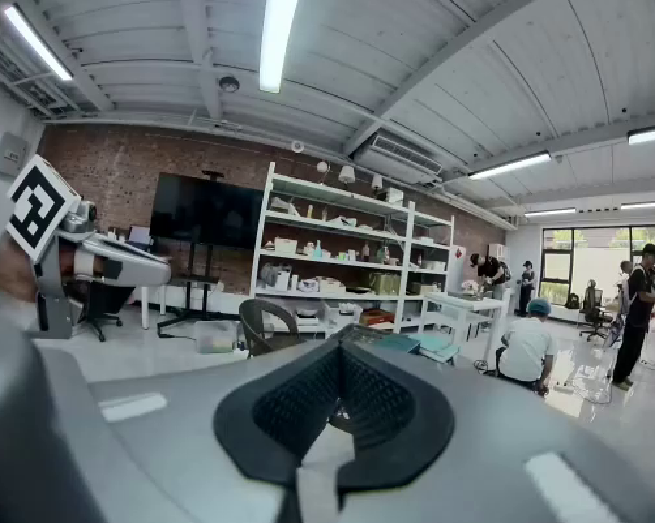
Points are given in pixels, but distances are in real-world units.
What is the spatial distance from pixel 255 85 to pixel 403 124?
6.297 feet

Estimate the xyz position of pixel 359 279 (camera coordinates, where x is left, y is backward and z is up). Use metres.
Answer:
(-0.502, -3.068, -0.291)

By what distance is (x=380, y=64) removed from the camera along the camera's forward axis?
126.7 cm

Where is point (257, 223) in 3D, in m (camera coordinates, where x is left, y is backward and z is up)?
(0.806, -2.181, 0.427)

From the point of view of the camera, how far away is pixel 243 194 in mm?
2081

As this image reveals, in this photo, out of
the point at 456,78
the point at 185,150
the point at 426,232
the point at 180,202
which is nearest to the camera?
the point at 456,78

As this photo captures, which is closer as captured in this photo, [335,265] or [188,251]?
[188,251]

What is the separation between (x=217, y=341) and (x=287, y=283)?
0.92 meters

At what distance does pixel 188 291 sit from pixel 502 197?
19.971ft

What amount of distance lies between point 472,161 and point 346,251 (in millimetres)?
2589

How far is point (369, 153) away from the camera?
2.48 m

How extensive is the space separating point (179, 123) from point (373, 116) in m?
2.67

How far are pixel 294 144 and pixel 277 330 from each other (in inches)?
83.18

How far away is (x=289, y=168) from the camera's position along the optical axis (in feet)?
8.72

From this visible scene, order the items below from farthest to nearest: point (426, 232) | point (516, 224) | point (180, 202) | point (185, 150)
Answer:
1. point (516, 224)
2. point (426, 232)
3. point (185, 150)
4. point (180, 202)

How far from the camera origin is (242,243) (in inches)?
84.59

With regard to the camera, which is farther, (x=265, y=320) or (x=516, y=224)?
(x=516, y=224)

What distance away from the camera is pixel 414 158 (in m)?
2.46

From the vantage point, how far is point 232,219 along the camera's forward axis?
208.0 centimetres

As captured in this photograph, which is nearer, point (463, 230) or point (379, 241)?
point (379, 241)

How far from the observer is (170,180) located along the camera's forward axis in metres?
1.78

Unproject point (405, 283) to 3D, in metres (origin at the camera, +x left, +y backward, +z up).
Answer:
(-1.099, -2.668, -0.326)

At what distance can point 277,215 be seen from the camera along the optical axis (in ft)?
6.75
